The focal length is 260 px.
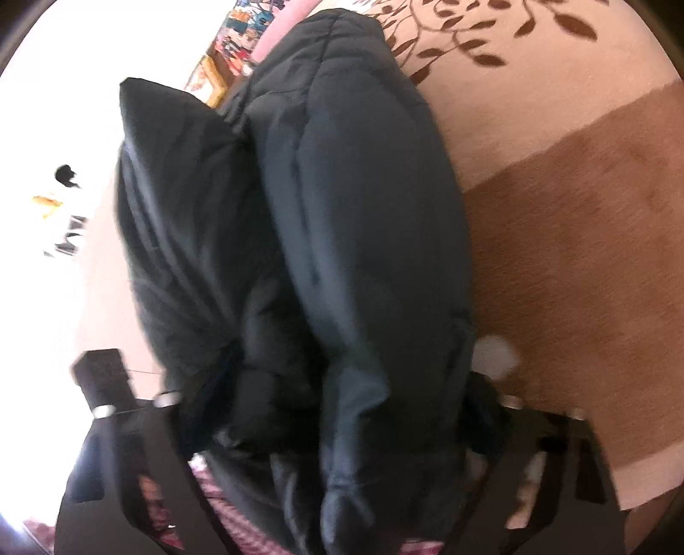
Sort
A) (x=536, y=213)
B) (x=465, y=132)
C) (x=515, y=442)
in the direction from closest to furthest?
(x=515, y=442) < (x=536, y=213) < (x=465, y=132)

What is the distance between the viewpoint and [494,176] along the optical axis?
0.294 ft

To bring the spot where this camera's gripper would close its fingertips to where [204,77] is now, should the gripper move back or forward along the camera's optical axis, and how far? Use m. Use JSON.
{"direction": "forward", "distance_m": 0.736}

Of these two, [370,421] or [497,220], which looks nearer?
[370,421]

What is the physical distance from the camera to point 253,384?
96mm

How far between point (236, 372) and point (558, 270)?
0.414 ft

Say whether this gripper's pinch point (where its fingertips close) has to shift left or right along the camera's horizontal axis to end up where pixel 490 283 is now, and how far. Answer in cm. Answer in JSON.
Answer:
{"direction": "right", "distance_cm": 5.7}

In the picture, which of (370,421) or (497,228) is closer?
(370,421)

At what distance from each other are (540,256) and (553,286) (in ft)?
0.040

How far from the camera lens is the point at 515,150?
0.267 ft

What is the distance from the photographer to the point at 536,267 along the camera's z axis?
75mm

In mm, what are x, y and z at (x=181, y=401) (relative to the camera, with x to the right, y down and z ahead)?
(-52, 41, 70)

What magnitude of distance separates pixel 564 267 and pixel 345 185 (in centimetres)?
7.8

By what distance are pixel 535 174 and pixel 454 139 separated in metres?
0.046

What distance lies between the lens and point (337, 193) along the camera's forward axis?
2.60 inches

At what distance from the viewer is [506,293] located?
8.3 centimetres

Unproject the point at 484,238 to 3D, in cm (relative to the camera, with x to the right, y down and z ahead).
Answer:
(5.8, -1.6, 9.3)

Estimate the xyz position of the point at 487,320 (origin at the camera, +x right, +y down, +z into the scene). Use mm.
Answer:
(56, 15, 88)

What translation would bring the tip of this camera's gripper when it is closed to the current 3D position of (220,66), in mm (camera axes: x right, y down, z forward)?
(-573, -1067, 736)

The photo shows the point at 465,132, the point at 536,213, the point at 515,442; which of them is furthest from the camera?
the point at 465,132

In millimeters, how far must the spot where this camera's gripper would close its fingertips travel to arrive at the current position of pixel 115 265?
1343

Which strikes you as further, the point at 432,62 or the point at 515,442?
the point at 432,62

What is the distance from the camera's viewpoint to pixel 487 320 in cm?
8.8

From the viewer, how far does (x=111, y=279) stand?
90.1cm

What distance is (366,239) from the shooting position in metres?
0.065

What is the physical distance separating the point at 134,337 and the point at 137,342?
0.083 ft

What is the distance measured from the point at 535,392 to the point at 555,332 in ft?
0.072
